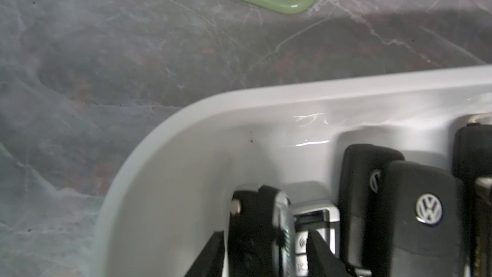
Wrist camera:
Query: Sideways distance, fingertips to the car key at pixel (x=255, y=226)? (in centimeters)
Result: 0.6 centimetres left.
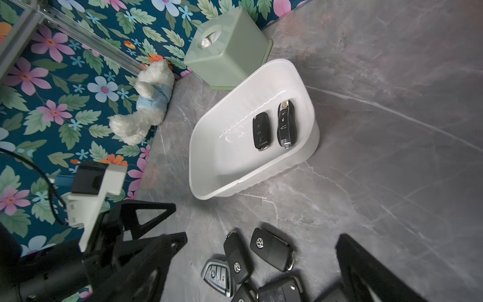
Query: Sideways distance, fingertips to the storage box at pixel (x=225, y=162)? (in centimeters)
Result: 5.2 centimetres left.
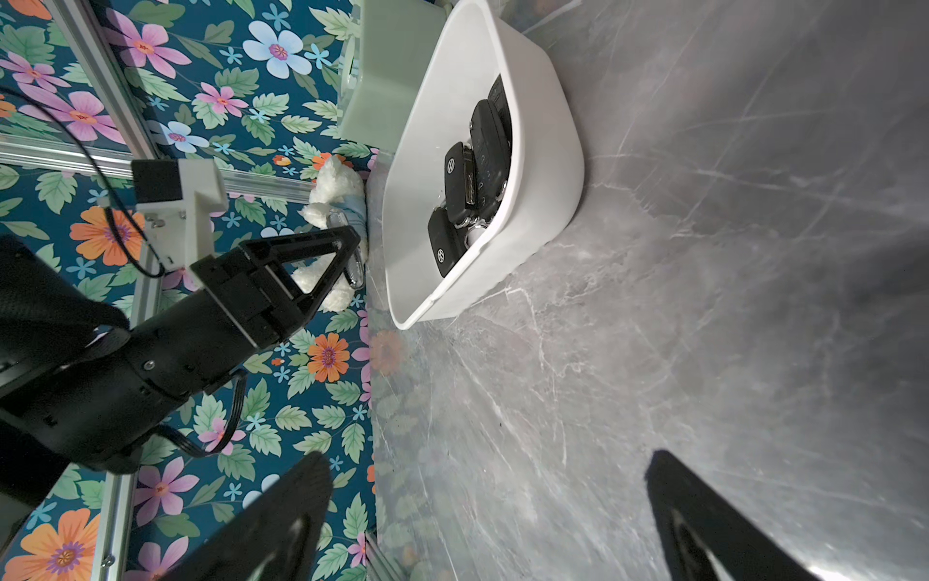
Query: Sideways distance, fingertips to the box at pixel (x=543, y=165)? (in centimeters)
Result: 3.2 centimetres right.
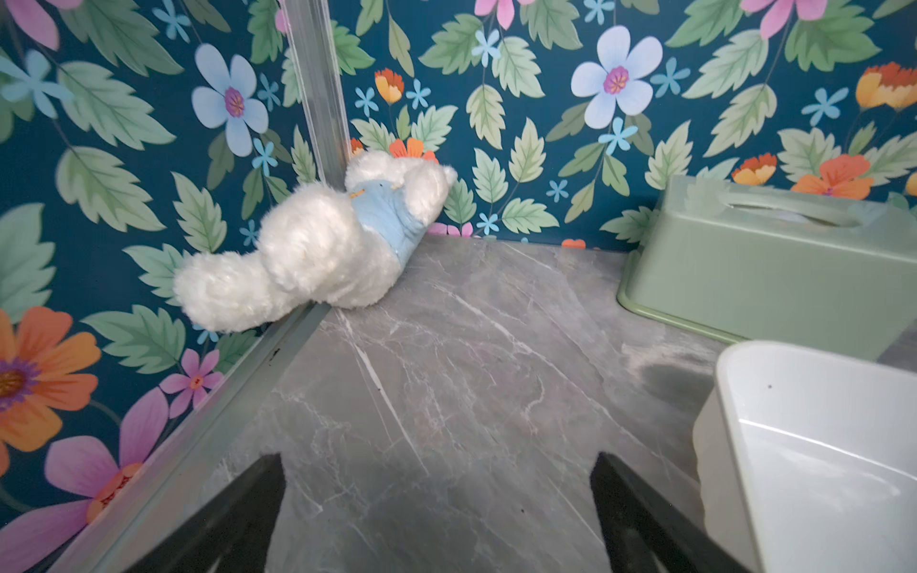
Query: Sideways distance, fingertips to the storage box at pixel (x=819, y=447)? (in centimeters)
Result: 25.8 centimetres right.
